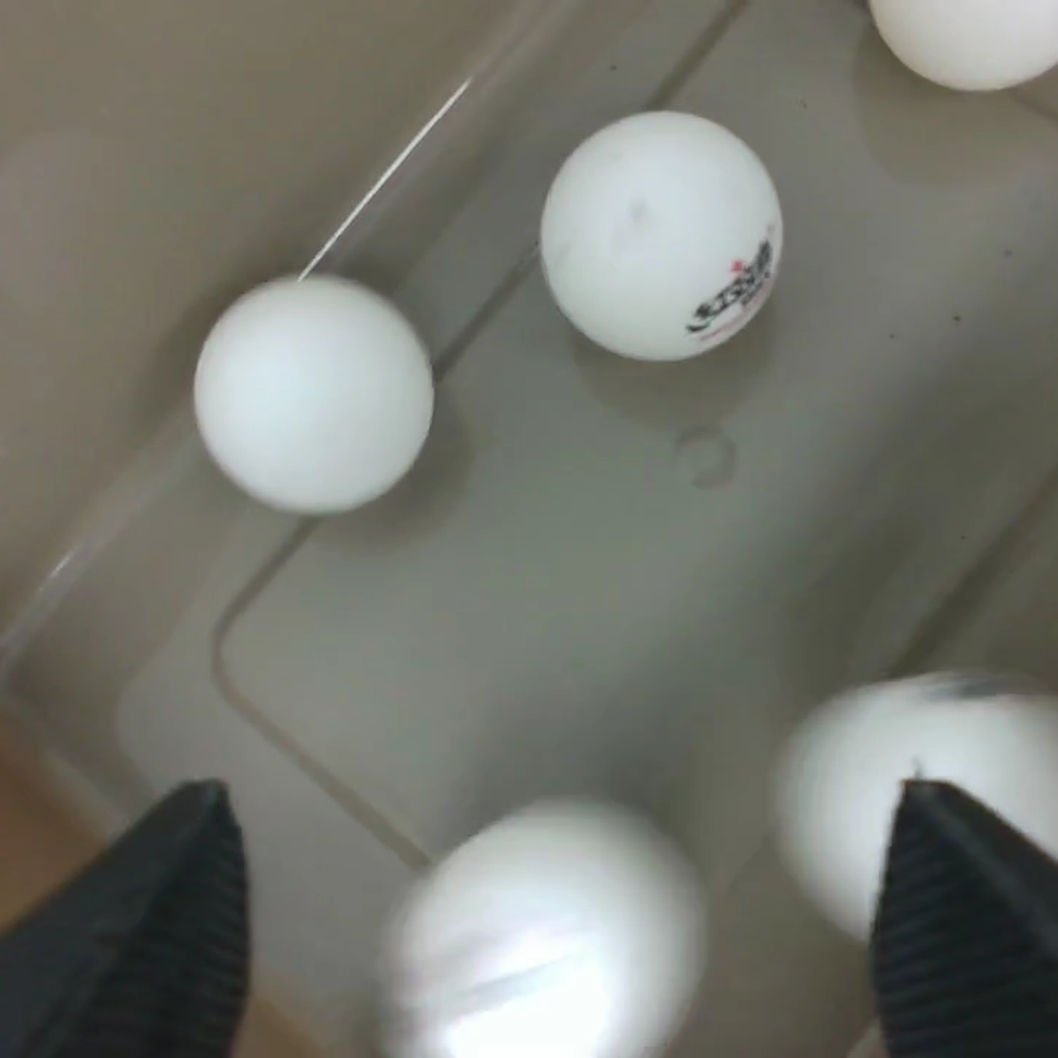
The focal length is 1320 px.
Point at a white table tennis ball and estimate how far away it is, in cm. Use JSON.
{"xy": [660, 225], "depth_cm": 20.9}
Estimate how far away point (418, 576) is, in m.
0.238
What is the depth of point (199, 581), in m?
0.245
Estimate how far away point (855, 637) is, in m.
0.222
